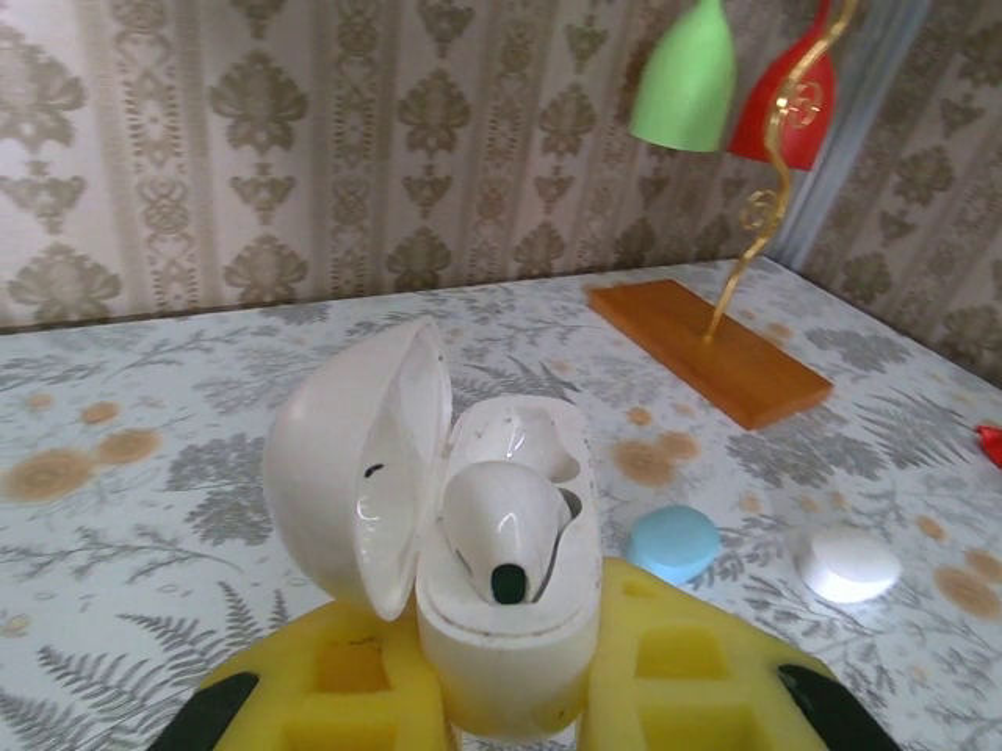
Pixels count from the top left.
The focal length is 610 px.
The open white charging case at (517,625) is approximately 4.2 centimetres in width.
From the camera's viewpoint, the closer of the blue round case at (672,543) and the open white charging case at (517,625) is the open white charging case.
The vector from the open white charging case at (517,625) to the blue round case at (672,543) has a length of 31.1 centimetres.
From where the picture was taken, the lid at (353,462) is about 6.0 centimetres away.
